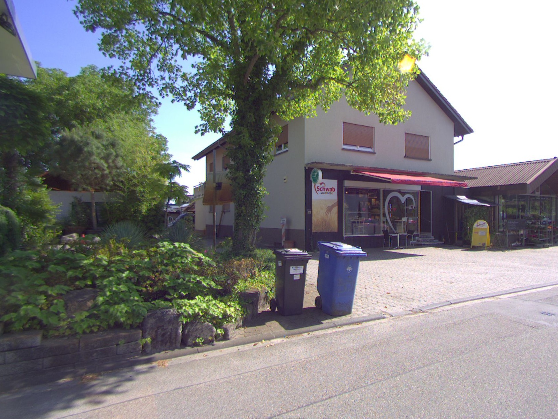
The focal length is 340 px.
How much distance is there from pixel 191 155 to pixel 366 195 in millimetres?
14906

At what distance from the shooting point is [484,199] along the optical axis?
18.6 m

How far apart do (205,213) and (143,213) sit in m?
10.2

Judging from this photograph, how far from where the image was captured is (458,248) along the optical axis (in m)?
15.3

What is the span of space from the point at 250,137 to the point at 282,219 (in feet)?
26.1

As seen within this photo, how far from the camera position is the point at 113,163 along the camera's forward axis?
18.0 meters

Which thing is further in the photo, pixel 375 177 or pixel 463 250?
pixel 375 177

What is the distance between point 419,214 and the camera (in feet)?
62.4

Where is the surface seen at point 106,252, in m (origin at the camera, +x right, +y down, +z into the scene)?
(-2.46, 0.59, 5.04)

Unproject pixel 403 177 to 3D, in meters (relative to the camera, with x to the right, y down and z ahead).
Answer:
(4.98, -1.22, 13.48)

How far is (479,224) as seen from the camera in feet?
53.2

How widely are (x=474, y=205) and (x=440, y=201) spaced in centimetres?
171

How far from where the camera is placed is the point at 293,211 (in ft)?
51.2

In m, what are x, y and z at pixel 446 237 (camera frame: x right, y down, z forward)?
(9.39, 1.52, 18.69)

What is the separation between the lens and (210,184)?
29.9 ft

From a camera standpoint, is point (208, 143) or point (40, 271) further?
point (208, 143)

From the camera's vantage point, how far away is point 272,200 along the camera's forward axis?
57.6 ft

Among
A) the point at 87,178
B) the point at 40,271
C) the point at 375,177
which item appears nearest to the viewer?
the point at 40,271

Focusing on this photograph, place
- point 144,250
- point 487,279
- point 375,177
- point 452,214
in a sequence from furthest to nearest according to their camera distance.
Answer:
point 452,214 → point 375,177 → point 487,279 → point 144,250

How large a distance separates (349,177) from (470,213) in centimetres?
719

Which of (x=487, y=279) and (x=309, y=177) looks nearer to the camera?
(x=487, y=279)

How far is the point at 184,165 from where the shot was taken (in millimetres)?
7876

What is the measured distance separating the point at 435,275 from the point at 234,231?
5315 mm
